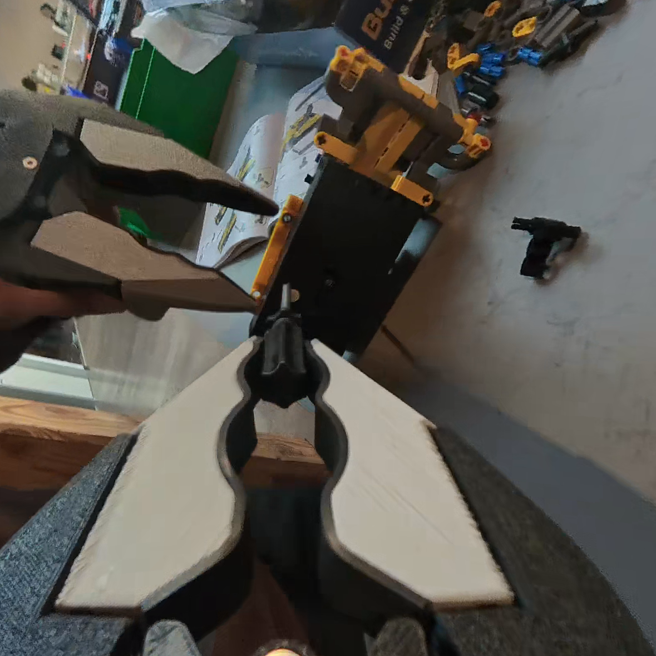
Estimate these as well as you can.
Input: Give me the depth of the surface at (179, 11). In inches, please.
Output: approximately 15.0 inches
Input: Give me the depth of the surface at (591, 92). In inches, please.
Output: approximately 8.7 inches
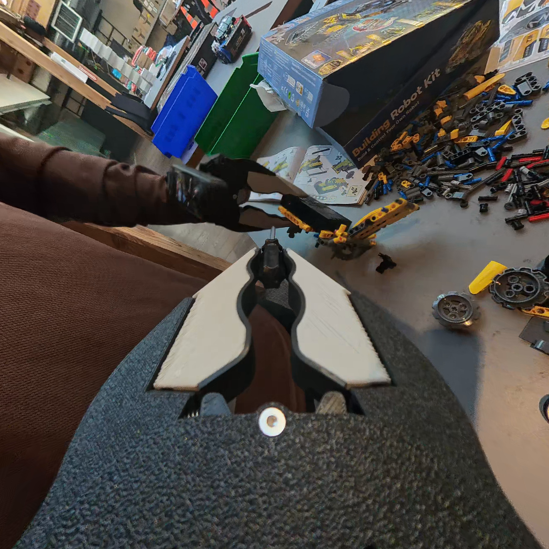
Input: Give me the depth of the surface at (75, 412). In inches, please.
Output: approximately 6.2 inches
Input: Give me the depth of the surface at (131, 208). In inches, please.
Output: approximately 13.0 inches
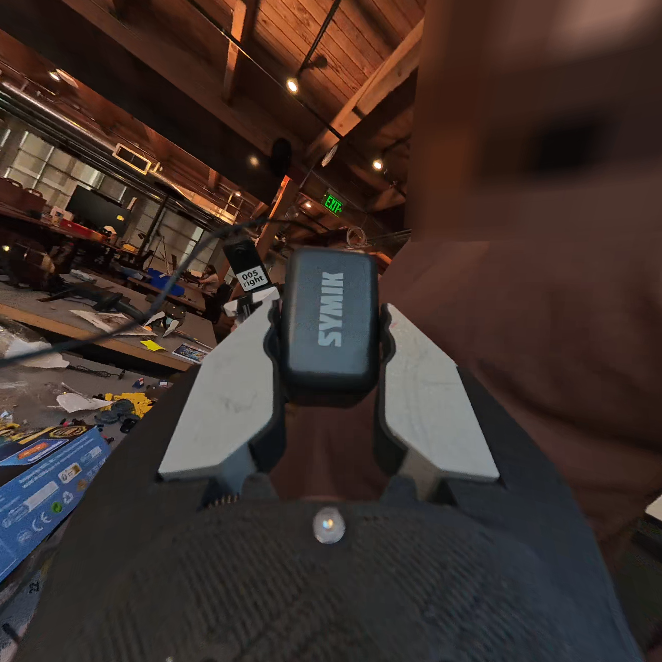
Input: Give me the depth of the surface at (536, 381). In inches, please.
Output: approximately 8.2 inches
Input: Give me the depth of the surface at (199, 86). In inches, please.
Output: approximately 136.7 inches
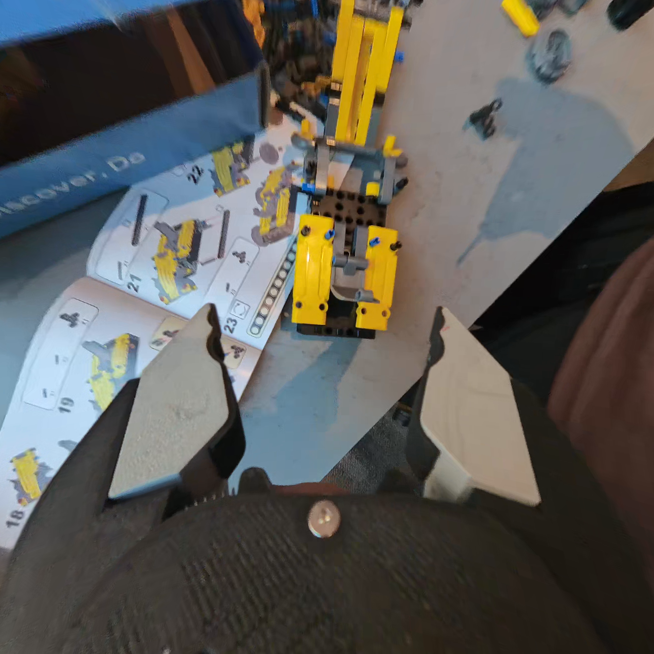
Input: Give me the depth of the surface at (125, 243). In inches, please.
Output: approximately 7.1 inches
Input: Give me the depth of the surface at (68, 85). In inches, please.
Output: approximately 6.9 inches
